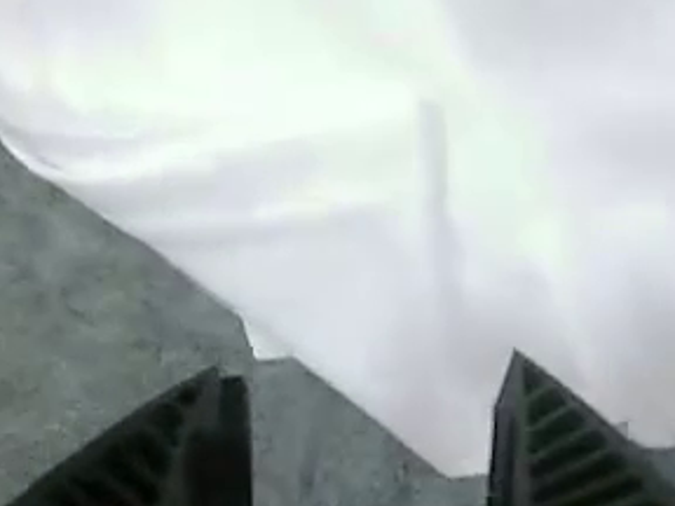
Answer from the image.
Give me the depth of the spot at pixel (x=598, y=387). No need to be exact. 18 cm
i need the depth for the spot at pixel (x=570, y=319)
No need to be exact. 18 cm
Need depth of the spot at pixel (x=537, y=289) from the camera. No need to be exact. 18 cm
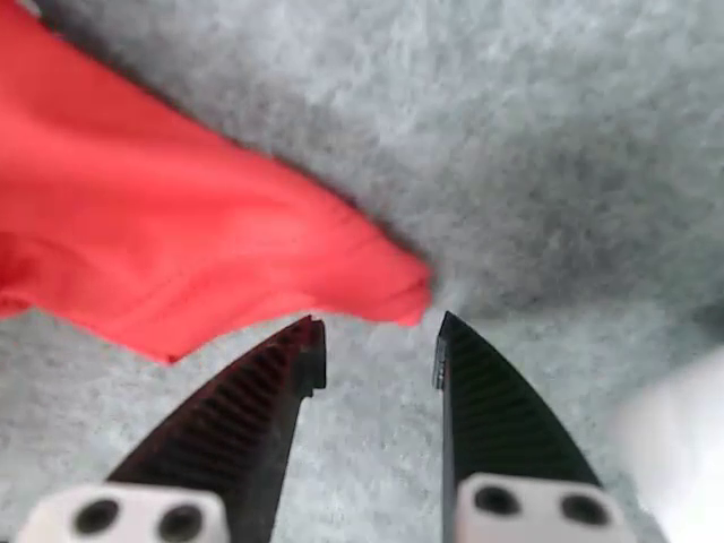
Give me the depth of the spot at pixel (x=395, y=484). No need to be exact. 17 cm
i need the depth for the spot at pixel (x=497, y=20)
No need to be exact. 9 cm
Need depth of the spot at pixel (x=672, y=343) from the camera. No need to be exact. 13 cm
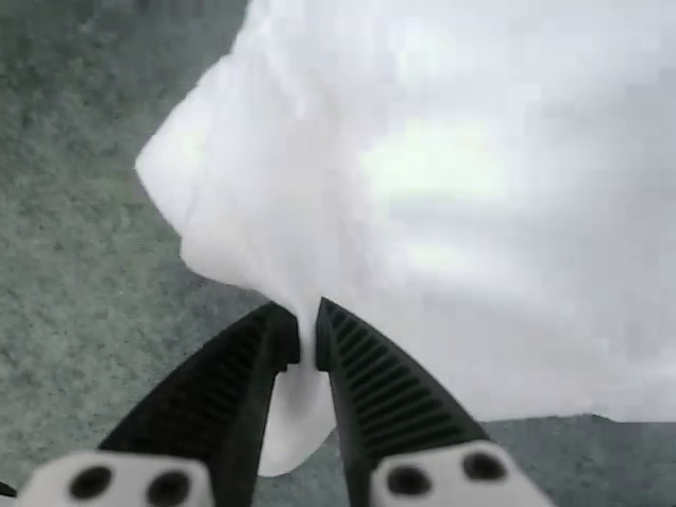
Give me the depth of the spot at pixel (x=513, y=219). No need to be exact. 14 cm
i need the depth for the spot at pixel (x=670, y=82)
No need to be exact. 13 cm
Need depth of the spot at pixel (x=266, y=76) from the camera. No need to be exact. 13 cm
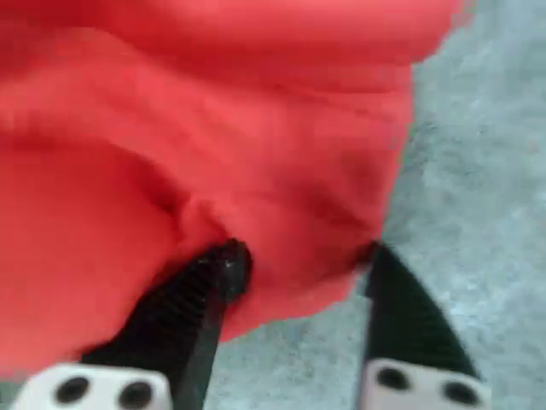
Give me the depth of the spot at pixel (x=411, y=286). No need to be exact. 11 cm
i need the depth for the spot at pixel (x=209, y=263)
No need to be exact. 12 cm
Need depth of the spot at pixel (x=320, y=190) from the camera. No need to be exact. 12 cm
